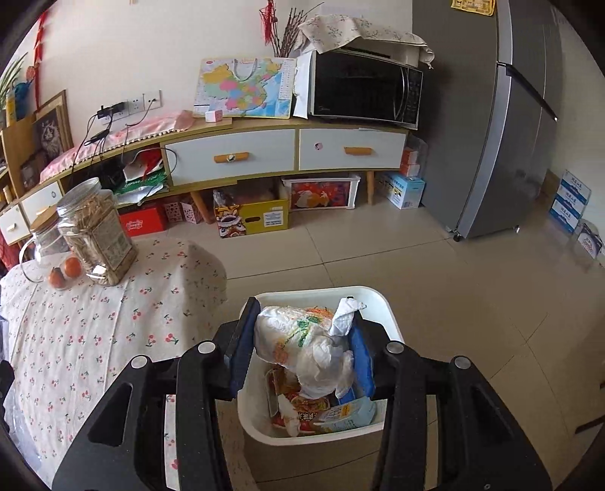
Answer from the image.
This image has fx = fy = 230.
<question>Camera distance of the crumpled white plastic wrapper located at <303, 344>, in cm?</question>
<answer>Approximately 9.2cm</answer>
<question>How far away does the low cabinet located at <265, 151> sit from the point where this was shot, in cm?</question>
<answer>Approximately 79.0cm</answer>
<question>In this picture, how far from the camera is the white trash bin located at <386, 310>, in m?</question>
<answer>Approximately 0.334m</answer>
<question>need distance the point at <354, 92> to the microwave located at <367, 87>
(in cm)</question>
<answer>Approximately 5.6cm</answer>
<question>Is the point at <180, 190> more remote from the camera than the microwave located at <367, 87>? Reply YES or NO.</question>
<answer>YES</answer>
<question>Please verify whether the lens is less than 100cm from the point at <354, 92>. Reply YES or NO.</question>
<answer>YES</answer>
